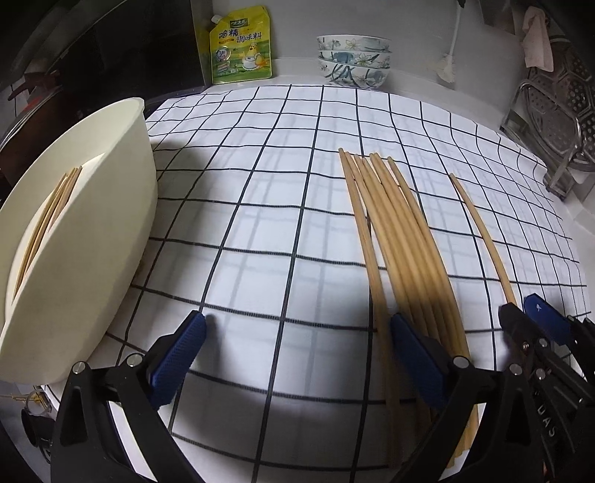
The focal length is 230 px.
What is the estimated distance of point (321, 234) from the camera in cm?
14.5

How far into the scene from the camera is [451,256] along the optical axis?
136 millimetres

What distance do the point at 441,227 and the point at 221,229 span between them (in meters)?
0.16

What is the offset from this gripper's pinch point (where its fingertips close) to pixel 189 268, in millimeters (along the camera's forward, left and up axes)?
(1, 67, 23)

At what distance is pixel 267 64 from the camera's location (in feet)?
1.08

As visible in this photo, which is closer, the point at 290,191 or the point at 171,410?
the point at 171,410

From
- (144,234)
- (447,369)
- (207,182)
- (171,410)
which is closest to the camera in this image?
(447,369)

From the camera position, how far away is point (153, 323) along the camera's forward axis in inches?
4.37

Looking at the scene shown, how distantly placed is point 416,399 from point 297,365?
67 mm

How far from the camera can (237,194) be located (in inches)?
6.55

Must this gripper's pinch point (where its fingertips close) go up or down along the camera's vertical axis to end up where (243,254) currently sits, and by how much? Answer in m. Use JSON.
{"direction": "up", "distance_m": 0.032}

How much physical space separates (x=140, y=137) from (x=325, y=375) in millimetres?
173

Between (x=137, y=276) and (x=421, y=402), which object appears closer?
(x=421, y=402)

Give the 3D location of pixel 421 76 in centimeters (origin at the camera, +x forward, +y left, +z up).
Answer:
(30.8, -25.2, 35.0)

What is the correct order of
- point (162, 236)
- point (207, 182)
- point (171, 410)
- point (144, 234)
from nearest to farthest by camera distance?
point (171, 410) < point (144, 234) < point (162, 236) < point (207, 182)

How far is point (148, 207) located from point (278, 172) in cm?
10.5

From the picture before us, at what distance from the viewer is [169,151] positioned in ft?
0.68

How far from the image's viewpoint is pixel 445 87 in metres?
0.31

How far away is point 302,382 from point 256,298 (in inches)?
2.02

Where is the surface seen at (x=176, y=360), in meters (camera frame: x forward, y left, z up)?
(0.075, 0.049, -0.045)

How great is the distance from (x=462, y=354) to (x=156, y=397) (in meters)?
0.15

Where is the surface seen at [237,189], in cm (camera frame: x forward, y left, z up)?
(17.0, 4.7, 4.7)

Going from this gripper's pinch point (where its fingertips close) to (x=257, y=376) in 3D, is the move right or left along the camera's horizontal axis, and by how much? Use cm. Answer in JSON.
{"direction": "left", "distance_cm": 1.9}

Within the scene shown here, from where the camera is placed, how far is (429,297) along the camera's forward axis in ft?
0.38

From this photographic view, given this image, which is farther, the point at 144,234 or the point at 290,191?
the point at 290,191

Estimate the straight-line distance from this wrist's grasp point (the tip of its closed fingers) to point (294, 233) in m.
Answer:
0.05

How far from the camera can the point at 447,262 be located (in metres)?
0.13
